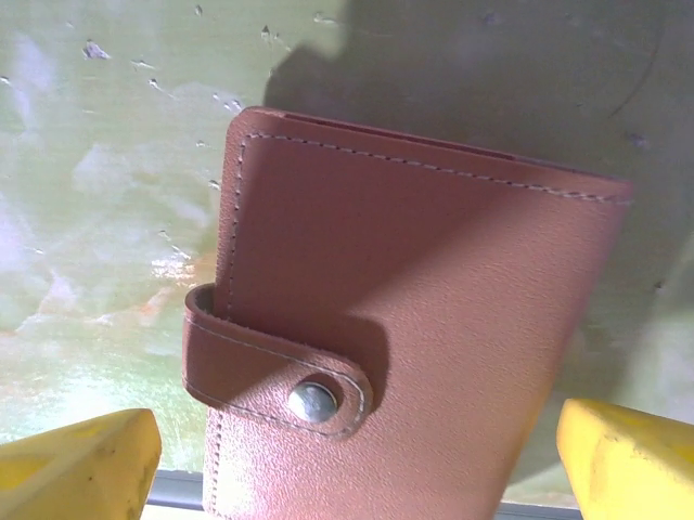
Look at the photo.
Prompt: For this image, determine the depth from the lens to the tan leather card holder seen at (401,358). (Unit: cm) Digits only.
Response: 8.1

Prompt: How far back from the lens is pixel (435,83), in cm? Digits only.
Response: 8.6

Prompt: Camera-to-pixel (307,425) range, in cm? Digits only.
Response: 8.7

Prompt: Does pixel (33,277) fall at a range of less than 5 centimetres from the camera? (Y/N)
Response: N.

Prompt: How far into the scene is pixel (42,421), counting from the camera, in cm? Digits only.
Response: 13.1

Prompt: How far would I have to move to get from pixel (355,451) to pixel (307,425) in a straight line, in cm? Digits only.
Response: 1.2

